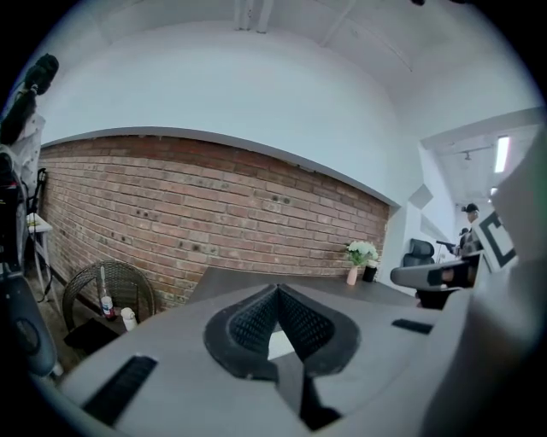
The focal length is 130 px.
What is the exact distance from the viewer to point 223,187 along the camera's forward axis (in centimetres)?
66.1

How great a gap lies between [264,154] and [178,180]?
511 millimetres

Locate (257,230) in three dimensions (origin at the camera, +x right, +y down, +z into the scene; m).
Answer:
(-0.096, 0.062, 0.712)

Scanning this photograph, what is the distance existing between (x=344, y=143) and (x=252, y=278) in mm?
967

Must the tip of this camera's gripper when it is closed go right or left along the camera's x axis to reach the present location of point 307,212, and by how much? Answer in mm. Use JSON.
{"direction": "right", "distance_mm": 193}

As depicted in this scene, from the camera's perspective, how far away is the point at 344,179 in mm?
756

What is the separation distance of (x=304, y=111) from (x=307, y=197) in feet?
1.73

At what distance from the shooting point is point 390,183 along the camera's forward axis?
828 millimetres

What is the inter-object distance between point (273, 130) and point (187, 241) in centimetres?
73.9

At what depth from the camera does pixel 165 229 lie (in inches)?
22.88

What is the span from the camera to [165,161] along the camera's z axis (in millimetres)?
568

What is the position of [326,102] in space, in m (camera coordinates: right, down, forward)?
(0.343, -0.783, 0.657)

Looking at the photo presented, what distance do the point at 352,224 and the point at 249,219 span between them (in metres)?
0.75

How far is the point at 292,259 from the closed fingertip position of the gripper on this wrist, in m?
0.69

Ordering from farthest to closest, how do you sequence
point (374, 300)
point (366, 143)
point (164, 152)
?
point (366, 143)
point (164, 152)
point (374, 300)

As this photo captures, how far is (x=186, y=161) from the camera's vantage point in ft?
1.98

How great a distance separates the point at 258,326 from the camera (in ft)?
0.24

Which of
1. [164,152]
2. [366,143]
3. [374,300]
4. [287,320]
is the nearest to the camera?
[287,320]

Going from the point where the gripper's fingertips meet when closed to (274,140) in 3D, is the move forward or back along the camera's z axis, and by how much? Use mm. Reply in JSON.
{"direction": "forward", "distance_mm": 472}

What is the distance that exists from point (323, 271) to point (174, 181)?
1.08 meters

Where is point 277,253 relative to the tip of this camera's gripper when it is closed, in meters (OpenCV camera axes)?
(0.006, 0.153, 0.633)

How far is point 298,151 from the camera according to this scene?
2.017ft

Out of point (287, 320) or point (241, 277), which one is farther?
point (241, 277)

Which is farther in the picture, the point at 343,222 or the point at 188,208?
the point at 343,222

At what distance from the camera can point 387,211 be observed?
1.02 meters

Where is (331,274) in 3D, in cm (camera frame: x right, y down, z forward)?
(40.5, 40.1, 84.7)
